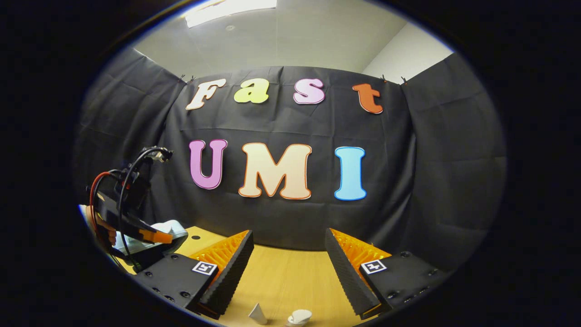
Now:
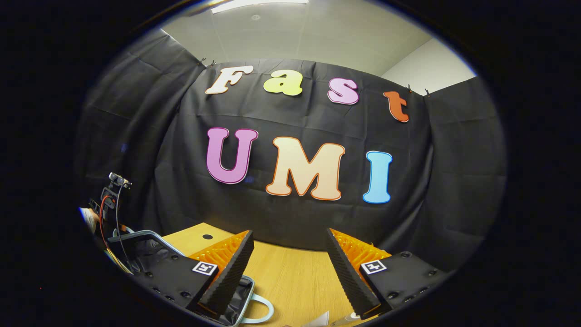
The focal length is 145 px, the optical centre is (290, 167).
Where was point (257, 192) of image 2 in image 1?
[233, 195]
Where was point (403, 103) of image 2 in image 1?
[375, 94]
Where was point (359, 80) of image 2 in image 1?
[326, 77]
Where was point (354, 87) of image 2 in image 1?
[320, 85]
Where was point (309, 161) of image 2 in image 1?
[276, 163]
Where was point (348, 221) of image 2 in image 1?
[322, 219]
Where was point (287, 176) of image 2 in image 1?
[256, 179]
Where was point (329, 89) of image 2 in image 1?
[295, 91]
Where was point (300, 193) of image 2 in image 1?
[270, 194]
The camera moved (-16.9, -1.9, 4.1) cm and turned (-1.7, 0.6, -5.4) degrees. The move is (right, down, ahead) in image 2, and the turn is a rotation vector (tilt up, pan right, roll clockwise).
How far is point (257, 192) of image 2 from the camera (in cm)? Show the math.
In image 1: (233, 195)
Lens distortion: too large to triangulate
Depth by eye ≈ 68.1 cm
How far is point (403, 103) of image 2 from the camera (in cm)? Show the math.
In image 1: (375, 94)
Lens distortion: too large to triangulate
Depth by eye ≈ 70.7 cm
